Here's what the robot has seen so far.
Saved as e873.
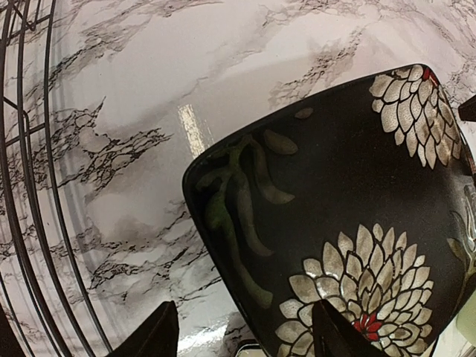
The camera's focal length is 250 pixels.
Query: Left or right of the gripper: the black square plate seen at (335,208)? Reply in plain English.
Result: Right, that's it.
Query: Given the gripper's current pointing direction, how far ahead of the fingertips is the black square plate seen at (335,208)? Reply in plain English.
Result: 46 millimeters from the fingertips.
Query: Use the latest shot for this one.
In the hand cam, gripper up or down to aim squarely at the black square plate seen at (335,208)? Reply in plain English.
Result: The gripper should go up.
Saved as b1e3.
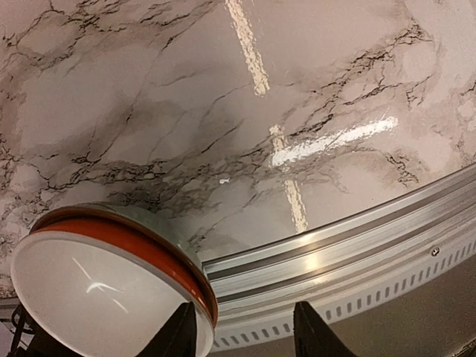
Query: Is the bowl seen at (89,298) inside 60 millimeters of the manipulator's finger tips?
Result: no
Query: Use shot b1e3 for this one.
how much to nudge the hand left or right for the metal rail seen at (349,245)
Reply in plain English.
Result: Just about 85 millimeters to the right.
